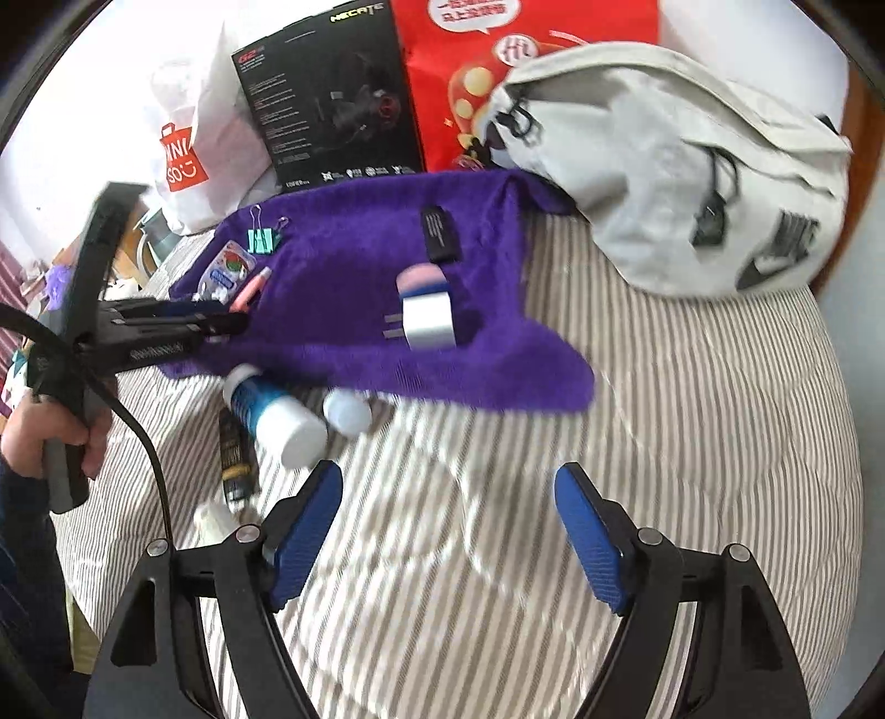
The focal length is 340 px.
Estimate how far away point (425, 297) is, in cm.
20.6
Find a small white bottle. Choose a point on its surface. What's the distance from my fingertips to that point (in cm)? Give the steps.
Where the fingertips would meet: at (452, 469), depth ≈ 12.9 cm
Small white bottle: at (347, 412), depth ≈ 18.0 cm
Forward = object depth - fingertip depth = 18.0 - 12.9 = 5.1 cm
Right of the fingertips ≈ -5.7 cm
Down from the fingertips ≈ -1.7 cm
Total distance = sqrt(forward^2 + right^2 + down^2) = sqrt(5.1^2 + (-5.7)^2 + (-1.7)^2) = 7.8 cm
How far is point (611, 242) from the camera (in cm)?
21.8
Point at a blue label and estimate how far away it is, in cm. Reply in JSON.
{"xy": [253, 399], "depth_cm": 17.7}
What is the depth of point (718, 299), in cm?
21.4
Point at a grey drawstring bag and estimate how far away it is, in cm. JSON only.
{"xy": [691, 166], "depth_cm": 13.0}
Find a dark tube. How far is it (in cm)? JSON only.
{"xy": [235, 459], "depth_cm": 18.6}
